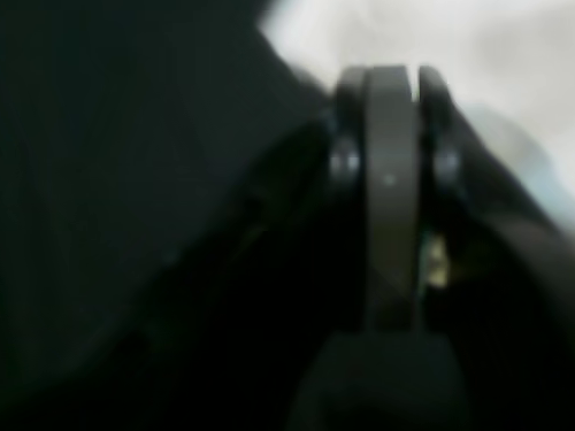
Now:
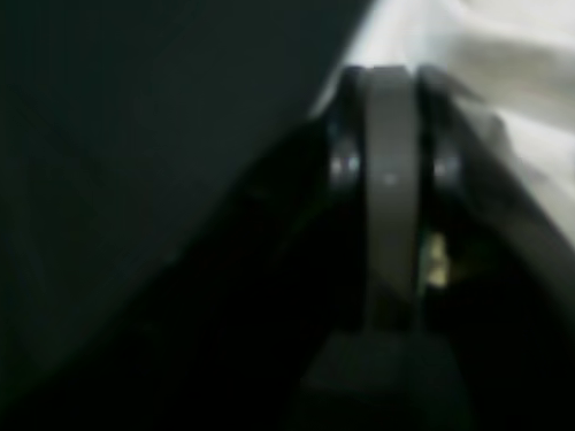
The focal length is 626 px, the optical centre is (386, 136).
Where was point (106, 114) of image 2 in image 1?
out of view
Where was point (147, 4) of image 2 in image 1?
out of view
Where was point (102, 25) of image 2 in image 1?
out of view
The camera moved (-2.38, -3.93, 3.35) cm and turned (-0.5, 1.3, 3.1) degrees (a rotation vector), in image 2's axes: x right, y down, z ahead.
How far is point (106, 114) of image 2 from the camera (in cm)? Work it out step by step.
Same point in image 1: out of view, so can't triangulate
Depth by eye ≈ 17.3 cm
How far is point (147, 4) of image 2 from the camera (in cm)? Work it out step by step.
Same point in image 1: out of view, so can't triangulate
Depth by eye ≈ 15.9 cm
